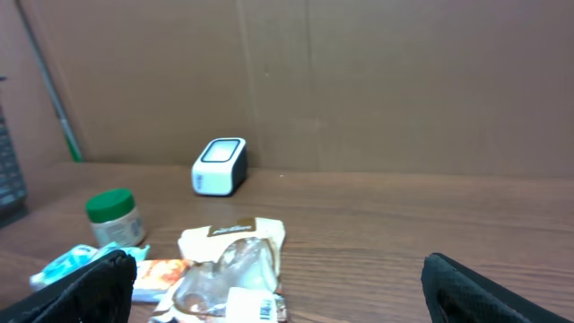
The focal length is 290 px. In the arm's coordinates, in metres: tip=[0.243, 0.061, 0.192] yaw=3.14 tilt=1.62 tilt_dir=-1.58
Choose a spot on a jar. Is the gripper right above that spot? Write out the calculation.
Jar: at (112, 212)
Where the gripper would land: below the picture
Gap right in the picture ≈ -0.270 m
Gap up in the picture ≈ 0.291 m
Picture right, in the arm's axes = (cos(yaw), sin(yaw)) = (cos(3.14), sin(3.14)) = (-1.000, 0.002)
Picture up, in the arm's axes = (-sin(yaw), cos(yaw)) = (-0.002, -1.000)
Move = gap right × picture right + gap up × picture up = -0.270 × (-1.000, 0.002) + 0.291 × (-0.002, -1.000) = (0.269, -0.292) m
Target = tip + move = (0.243, 0.061) + (0.269, -0.292) = (0.512, -0.231) m
Length of the move = √(0.269² + (-0.292)²) = 0.397 m
Lined up (within 0.02 m)? 0.397 ≥ 0.02, so no
